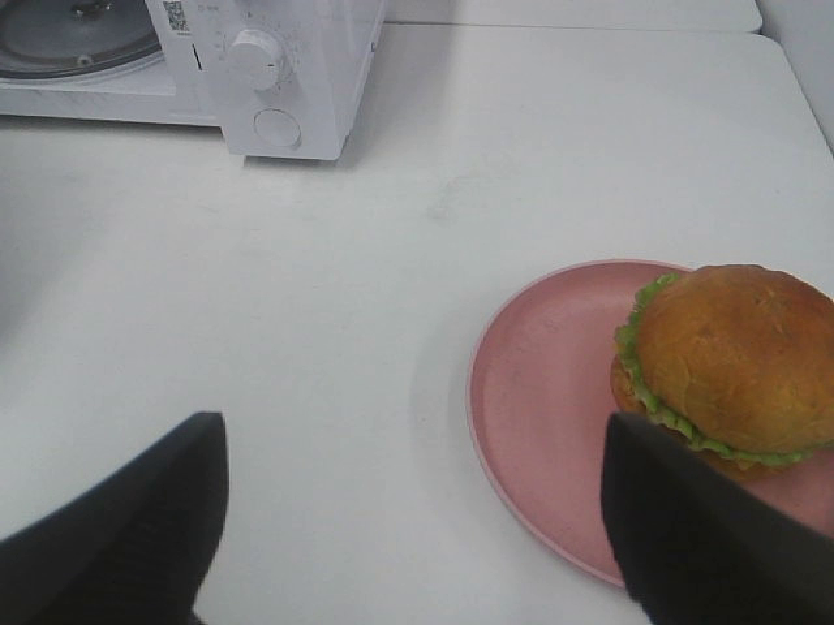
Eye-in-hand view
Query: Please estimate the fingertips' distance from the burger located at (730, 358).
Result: about 23.9 centimetres
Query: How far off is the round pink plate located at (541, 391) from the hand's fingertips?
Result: about 28.6 centimetres
